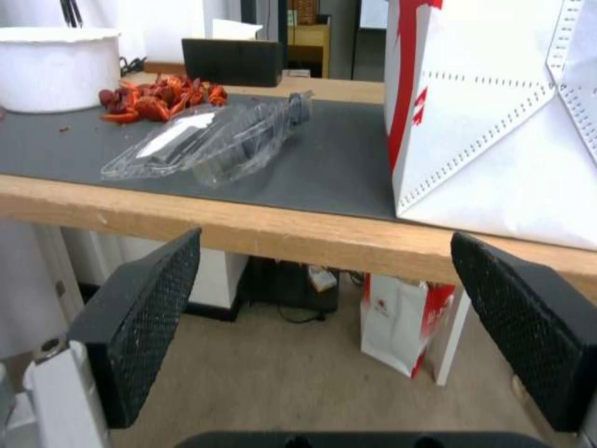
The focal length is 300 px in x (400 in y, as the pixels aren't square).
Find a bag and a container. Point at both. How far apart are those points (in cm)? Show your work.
Bag: at (401, 313), depth ≈ 105.4 cm
Container: at (56, 69), depth ≈ 48.6 cm
Difference in the image plane ≈ 85.5 cm
Depth difference = 105.4 − 48.6 = 56.8 cm
Total distance = √(difference in the image plane² + depth difference²) = √(85.5² + 56.8²) = 102.6 cm
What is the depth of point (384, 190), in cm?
33.5
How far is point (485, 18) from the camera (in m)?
0.216
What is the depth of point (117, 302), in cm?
7.6
